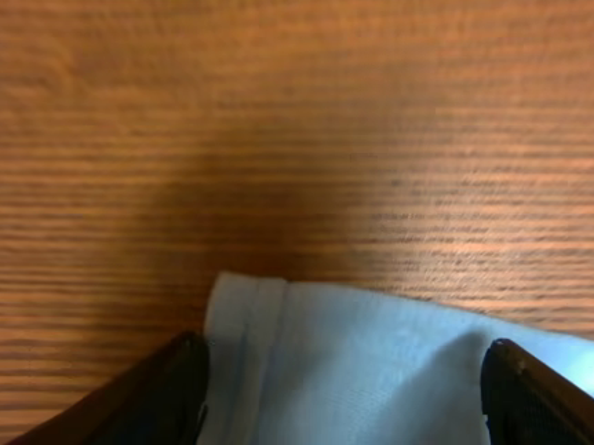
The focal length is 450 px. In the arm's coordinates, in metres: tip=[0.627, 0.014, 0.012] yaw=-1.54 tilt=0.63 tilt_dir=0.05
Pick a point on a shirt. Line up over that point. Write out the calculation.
Shirt: at (319, 361)
Going straight down, the gripper lands at: (344, 350)
Offset right in the picture: about -0.006 m
Offset up in the picture: about -0.003 m
Picture right, in the arm's axes = (cos(yaw), sin(yaw)) = (cos(-1.54), sin(-1.54)) = (0.031, -1.000)
Picture up, in the arm's axes = (-sin(yaw), cos(yaw)) = (1.000, 0.031)
Move = offset right * picture right + offset up * picture up = -0.006 * (0.031, -1.000) + (-0.003) * (1.000, 0.031) = (-0.003, 0.006) m
Target = tip + move = (0.627, 0.014) + (-0.003, 0.006) = (0.624, 0.020) m
Length of the move = sqrt((-0.003)^2 + 0.006^2) = 0.007 m
Lined up to begin with (within 0.02 m)? 0.007 < 0.02, so yes
